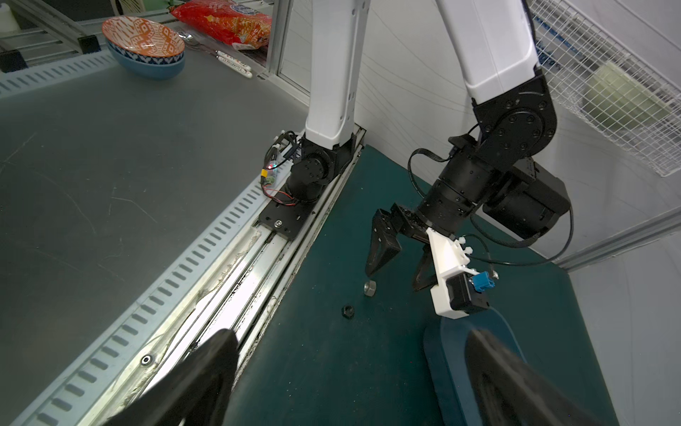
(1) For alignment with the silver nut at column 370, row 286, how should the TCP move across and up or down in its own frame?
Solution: The alignment correction needed for the silver nut at column 370, row 286 in the tool frame is 39 mm right and 216 mm down.
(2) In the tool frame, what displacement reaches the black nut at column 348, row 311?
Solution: In the tool frame, the offset from the fingertips to the black nut at column 348, row 311 is 1 mm right, 234 mm down and 223 mm forward.
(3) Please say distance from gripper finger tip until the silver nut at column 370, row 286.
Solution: The gap between the jaw tips and the silver nut at column 370, row 286 is about 339 mm.
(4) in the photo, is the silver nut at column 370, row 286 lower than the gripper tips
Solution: Nope.
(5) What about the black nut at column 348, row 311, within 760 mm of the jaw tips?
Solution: yep
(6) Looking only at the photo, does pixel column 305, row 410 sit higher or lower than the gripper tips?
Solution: Pixel column 305, row 410 is lower in the photo.
